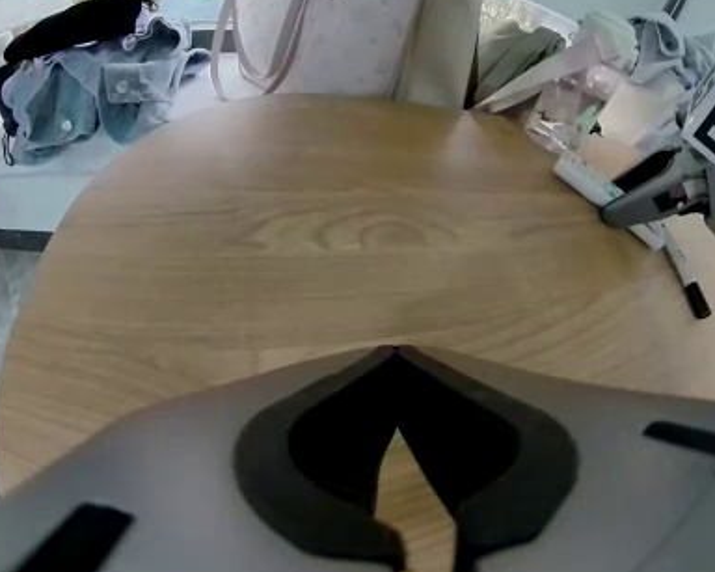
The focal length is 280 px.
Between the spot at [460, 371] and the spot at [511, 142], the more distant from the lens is the spot at [511, 142].
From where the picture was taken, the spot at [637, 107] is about 365 mm away.
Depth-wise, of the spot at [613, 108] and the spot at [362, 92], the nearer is the spot at [362, 92].
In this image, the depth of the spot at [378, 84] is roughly 276 mm.
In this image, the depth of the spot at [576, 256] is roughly 194 mm.
